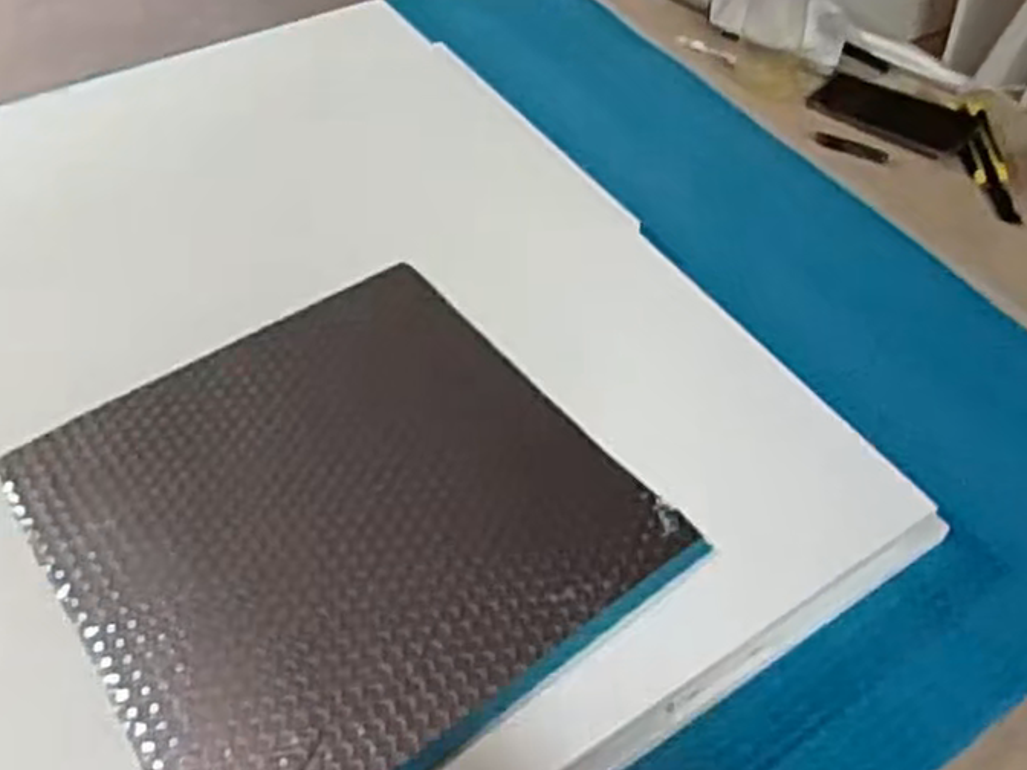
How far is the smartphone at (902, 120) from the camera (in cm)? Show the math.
Opposite edges: (815, 91), (967, 140)
True span across the line of sight: about 17.8 cm
Apparent span = sqrt((967 - 815)^2 + (140 - 91)^2) = 160 px
Focal length: about 1030 px
Depth = focal length * true span / apparent span = 1030 * 17.8 / 160 = 114.6 cm
